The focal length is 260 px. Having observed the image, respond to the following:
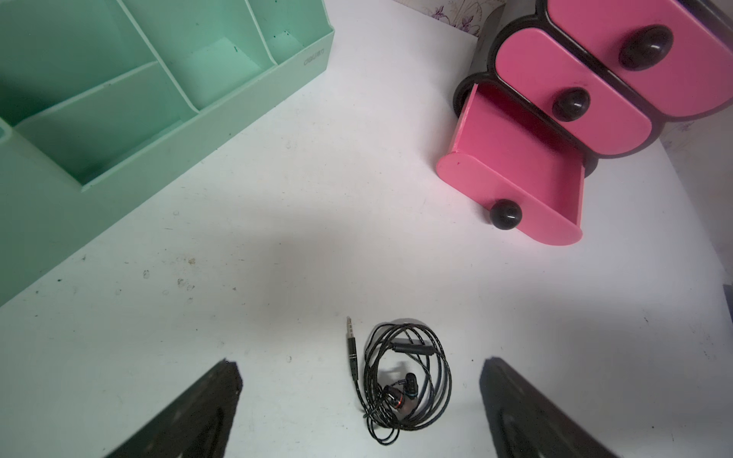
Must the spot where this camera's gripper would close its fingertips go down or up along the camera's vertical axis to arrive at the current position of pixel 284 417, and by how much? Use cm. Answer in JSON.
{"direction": "down", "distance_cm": 7.2}

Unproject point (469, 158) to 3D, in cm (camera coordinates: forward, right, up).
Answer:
(26.1, 10.9, 6.5)

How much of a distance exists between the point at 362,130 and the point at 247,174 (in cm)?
13.0

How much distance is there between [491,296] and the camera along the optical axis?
0.875 feet

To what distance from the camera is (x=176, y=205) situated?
0.196 meters

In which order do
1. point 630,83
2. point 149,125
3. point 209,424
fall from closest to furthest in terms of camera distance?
point 209,424 < point 149,125 < point 630,83

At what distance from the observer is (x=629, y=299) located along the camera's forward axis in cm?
33.9

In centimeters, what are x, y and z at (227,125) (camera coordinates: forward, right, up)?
(21.3, -11.2, 7.8)

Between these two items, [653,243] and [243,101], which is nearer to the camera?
[243,101]

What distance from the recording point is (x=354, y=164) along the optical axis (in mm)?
265

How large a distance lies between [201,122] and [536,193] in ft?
1.215

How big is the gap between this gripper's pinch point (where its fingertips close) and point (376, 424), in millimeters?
127

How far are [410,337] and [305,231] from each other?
4.96 inches

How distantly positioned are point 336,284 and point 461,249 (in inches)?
5.59

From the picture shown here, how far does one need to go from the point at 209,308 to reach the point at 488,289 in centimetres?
25.5

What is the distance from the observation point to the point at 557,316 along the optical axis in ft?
0.941

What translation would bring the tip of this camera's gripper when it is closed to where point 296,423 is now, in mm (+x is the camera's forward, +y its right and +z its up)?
(82, -45, -77)

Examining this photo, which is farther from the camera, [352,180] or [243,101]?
[352,180]

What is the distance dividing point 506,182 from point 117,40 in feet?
1.078

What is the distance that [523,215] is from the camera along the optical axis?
0.950 feet

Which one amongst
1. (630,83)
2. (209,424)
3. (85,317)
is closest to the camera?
(209,424)

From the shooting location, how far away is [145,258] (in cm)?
17.9

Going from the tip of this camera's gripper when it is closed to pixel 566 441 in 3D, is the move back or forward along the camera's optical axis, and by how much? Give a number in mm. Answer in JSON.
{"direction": "back", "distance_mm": 36}

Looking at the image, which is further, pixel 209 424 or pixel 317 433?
pixel 317 433

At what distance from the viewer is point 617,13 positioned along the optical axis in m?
0.210

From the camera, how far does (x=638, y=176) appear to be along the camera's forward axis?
18.23 inches

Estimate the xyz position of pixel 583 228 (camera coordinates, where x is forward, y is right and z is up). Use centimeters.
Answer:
(35.7, 30.8, -0.2)
